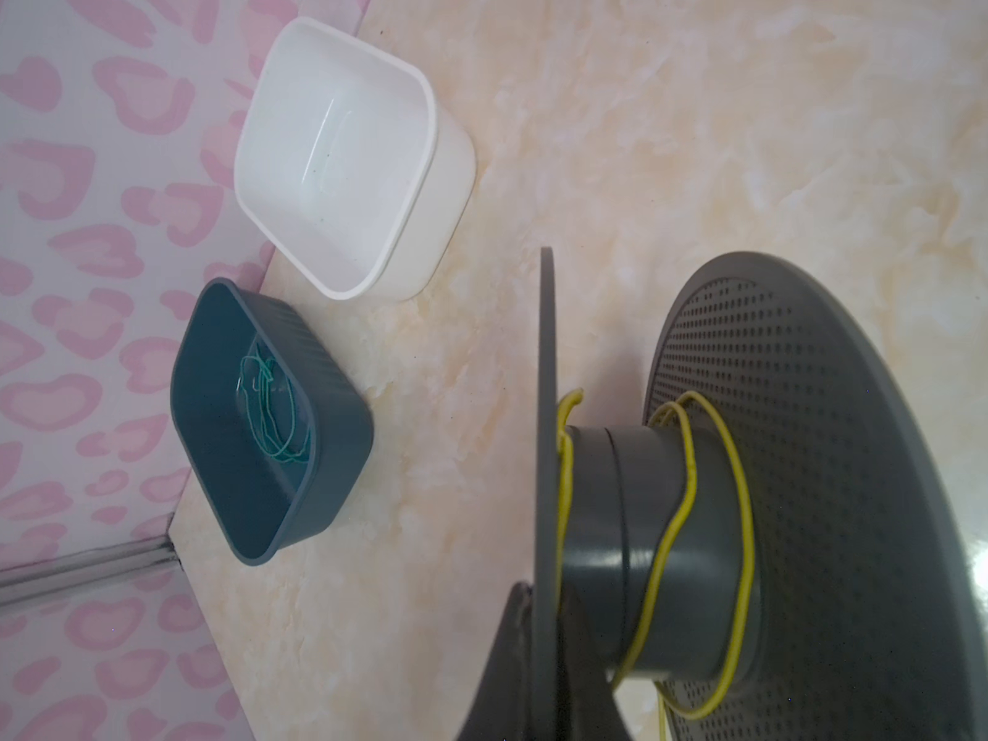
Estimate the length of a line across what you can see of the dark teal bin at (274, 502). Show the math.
Actual span ≈ 25.3 cm
Edge pixels: (200, 295), (326, 526)
Apparent span = √((326 − 200)² + (526 − 295)²) = 263 px
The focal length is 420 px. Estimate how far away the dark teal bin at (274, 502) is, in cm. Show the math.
Distance from the camera = focal length × actual span / apparent span = 420 × 25.3 / 263 = 40.4 cm
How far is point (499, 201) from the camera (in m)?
0.321
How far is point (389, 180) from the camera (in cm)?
38.1
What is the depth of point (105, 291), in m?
0.418
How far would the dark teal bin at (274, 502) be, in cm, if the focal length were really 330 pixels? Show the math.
Distance from the camera = focal length × actual span / apparent span = 330 × 25.3 / 263 = 31.7 cm
